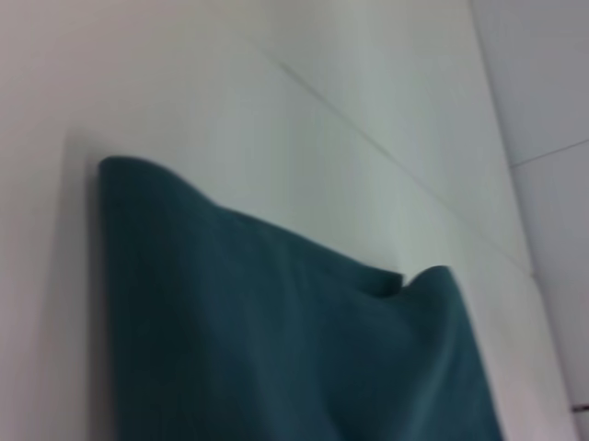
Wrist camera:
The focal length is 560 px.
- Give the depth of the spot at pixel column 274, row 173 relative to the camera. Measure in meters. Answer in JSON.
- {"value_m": 0.336}
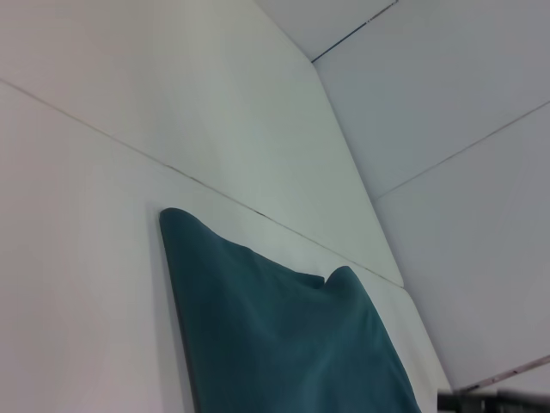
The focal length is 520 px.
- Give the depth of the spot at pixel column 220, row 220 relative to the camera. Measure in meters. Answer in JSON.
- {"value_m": 0.491}
